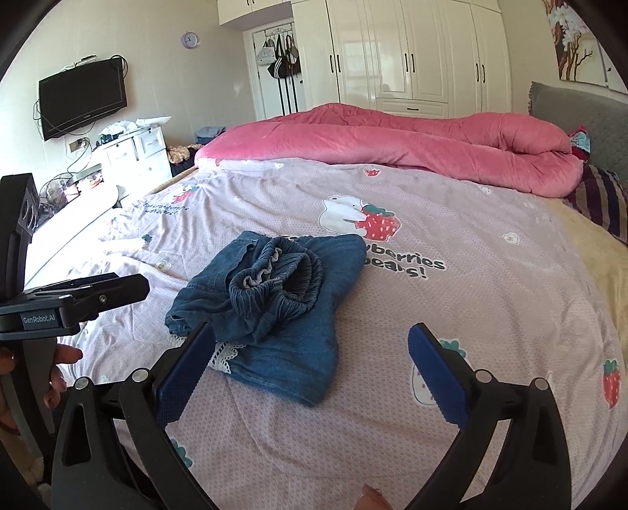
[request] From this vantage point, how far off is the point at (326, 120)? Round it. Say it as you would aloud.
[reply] One hundred twenty-one centimetres.
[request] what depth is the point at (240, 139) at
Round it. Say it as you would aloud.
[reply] Eighty-eight centimetres.
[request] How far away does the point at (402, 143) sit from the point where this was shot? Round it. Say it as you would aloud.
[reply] Fifty-nine centimetres.
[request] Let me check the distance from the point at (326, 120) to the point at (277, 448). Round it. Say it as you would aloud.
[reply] One hundred forty-two centimetres.
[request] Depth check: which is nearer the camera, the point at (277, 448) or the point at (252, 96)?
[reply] The point at (277, 448).
